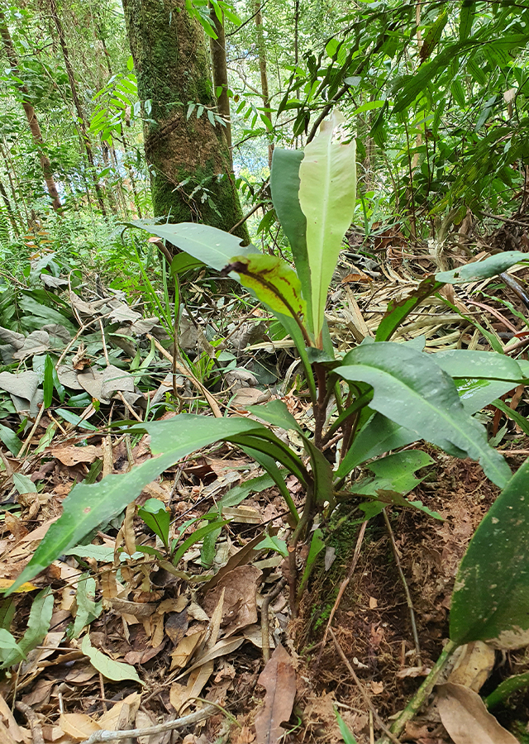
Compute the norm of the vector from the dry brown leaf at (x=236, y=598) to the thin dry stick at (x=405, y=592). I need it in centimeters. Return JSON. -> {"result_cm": 21.3}
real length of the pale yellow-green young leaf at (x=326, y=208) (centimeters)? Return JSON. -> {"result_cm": 25.4}
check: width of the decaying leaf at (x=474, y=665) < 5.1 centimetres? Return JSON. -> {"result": true}
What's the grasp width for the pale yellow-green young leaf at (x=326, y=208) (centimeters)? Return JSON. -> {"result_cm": 6.0}
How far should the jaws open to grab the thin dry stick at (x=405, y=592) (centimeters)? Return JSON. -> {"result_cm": 0.4}
